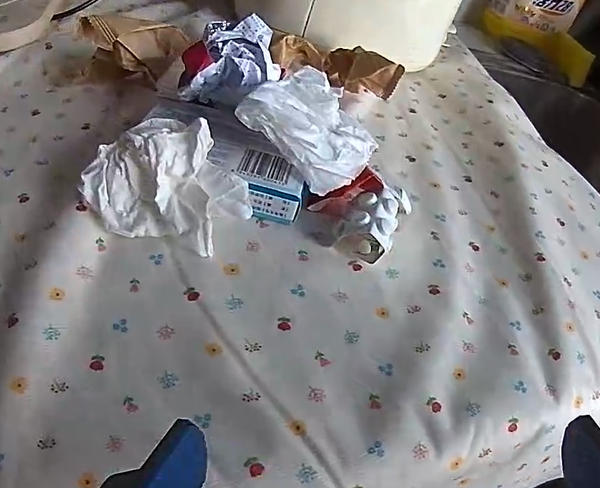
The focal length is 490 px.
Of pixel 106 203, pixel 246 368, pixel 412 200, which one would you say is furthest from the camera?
pixel 412 200

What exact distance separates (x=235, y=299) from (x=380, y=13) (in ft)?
0.938

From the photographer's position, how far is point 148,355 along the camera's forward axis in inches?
7.81

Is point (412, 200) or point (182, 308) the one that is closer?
point (182, 308)

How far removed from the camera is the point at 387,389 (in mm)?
210

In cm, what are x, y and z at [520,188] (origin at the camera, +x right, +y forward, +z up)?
(16.0, 32.9, 4.3)

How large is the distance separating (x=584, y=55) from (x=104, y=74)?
62.6 centimetres

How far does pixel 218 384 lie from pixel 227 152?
0.129 metres

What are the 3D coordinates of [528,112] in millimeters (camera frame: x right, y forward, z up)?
(322, 628, 198)

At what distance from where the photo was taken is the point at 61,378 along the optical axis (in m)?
0.180

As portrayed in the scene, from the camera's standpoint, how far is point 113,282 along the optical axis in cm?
22.0

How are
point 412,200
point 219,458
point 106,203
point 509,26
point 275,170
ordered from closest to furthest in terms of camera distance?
point 219,458 < point 106,203 < point 275,170 < point 412,200 < point 509,26

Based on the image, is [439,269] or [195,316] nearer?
[195,316]

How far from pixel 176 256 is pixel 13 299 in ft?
0.280

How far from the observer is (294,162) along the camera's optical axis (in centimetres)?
25.2

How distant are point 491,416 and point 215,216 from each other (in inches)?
6.64

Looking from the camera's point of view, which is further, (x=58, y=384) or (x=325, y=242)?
(x=325, y=242)

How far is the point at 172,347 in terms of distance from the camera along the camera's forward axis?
204 millimetres

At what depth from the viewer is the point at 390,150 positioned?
345mm

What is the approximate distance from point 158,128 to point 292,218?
88 mm

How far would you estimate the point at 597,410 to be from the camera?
0.235 m

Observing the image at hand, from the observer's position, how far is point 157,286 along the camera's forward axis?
0.224 metres

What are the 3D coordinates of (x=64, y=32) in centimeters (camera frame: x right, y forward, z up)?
(-21.4, 36.5, 18.8)
